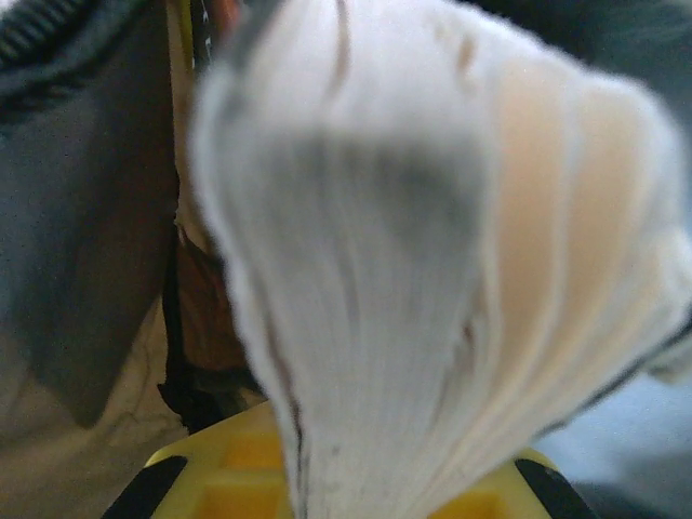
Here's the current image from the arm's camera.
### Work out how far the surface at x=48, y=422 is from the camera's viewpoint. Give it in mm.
169 mm

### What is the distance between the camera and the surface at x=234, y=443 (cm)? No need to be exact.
7 cm

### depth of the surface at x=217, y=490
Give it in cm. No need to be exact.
6 cm

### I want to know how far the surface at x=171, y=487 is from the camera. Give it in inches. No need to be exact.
2 in

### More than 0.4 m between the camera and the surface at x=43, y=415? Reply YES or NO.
NO

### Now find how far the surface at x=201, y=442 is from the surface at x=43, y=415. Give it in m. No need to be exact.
0.14 m

